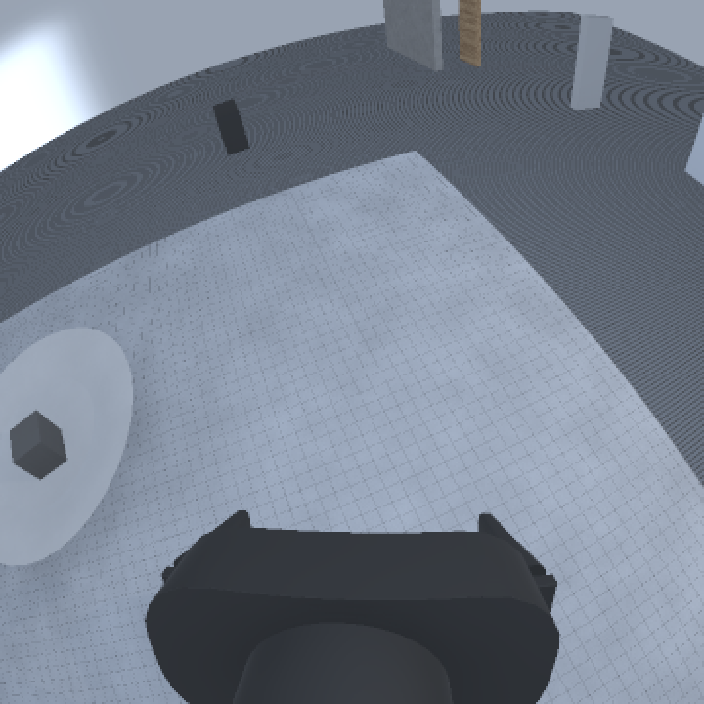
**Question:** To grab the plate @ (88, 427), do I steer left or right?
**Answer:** That's left.

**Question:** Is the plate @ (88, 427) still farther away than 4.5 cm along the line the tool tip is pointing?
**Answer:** Yes.

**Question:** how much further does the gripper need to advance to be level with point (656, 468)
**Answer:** Still 5.6 cm.

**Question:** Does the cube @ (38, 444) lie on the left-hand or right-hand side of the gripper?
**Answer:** Left, no doubt.

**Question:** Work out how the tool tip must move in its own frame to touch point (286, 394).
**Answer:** Move 5.6 cm to the left, 2.9 cm up and 11.7 cm forward.

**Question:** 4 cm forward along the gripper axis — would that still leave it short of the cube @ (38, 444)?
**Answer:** Yes.

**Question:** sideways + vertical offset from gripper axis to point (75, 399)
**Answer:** Roughly 24.0 cm to the left and 1.7 cm up.

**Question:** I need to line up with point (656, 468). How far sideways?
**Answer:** Approximately 17.4 cm to the right.

